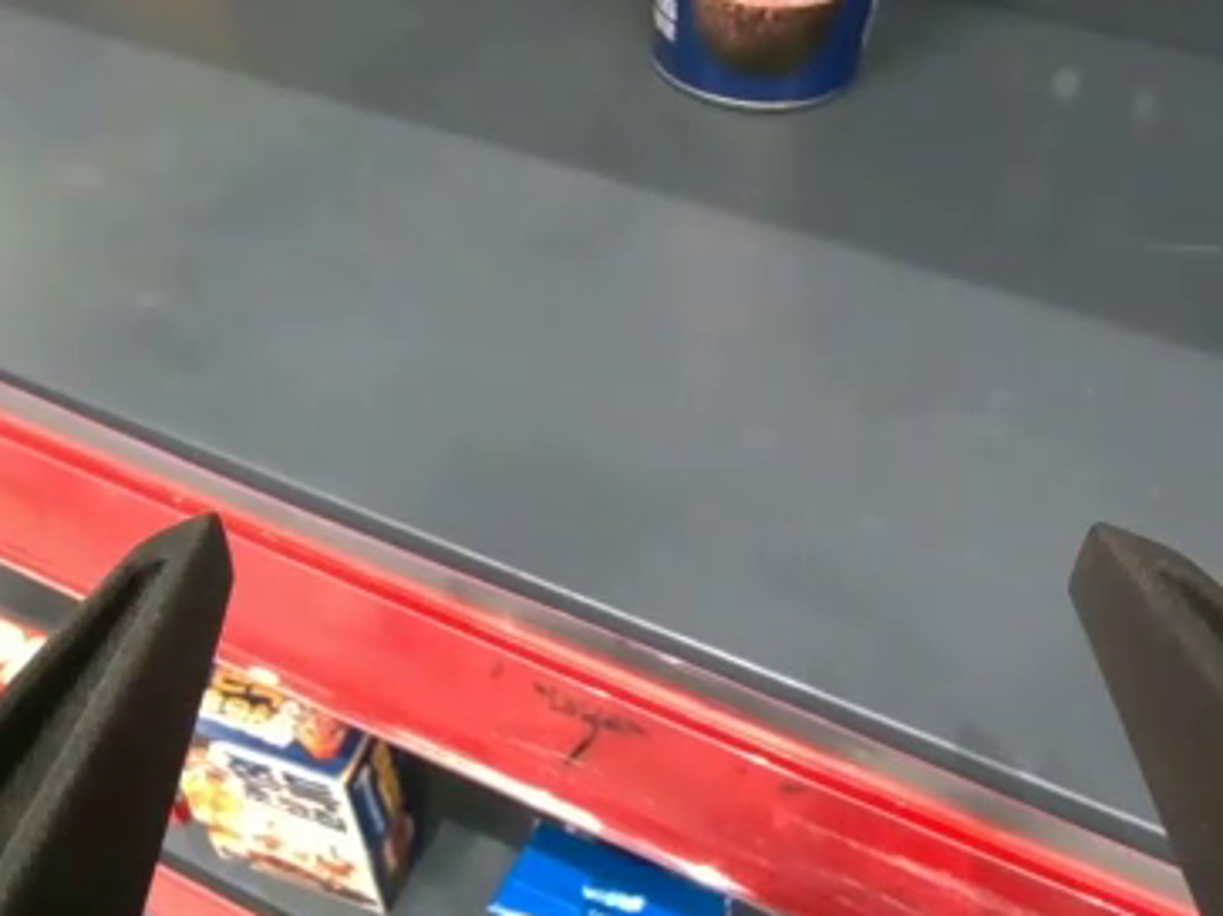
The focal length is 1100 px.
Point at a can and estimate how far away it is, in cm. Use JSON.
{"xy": [756, 38], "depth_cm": 34.4}
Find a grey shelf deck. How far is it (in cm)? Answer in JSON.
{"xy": [746, 372], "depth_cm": 29.4}
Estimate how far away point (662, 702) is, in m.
0.250
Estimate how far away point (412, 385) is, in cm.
28.5
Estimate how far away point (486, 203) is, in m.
0.330
